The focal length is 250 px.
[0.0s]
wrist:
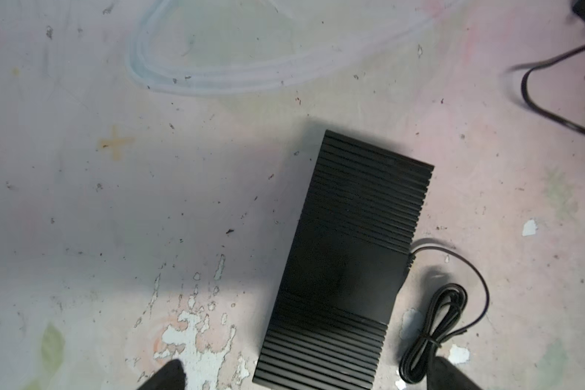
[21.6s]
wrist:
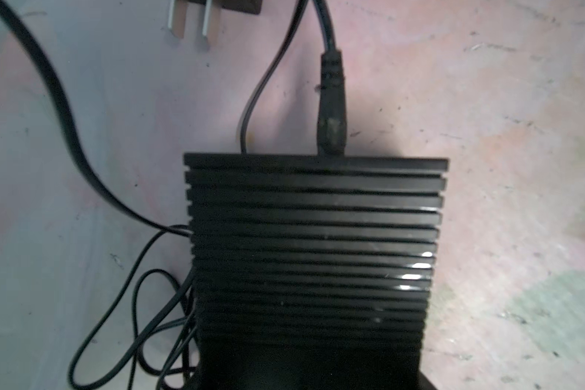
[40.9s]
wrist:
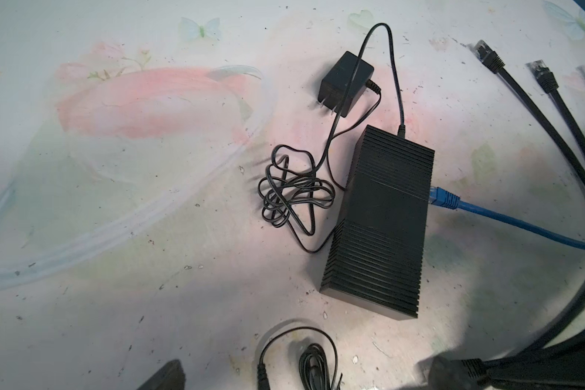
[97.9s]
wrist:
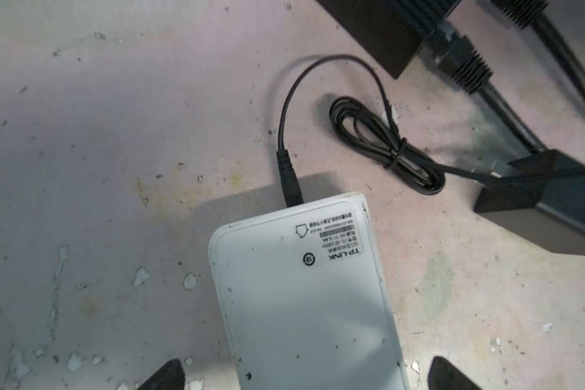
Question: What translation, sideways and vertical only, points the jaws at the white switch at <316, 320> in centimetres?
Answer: right: 0.6; up: 0.7

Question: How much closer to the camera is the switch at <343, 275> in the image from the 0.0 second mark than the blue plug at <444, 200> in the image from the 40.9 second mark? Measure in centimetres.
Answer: 8.0

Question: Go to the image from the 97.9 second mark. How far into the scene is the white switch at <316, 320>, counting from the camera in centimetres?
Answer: 10.6

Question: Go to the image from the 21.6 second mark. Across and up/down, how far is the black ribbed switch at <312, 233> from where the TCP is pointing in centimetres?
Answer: right: 0.3; up: 5.7

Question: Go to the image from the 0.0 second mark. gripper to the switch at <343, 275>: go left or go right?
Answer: right

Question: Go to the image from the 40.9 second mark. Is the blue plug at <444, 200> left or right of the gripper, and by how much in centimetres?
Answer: right: 12.8

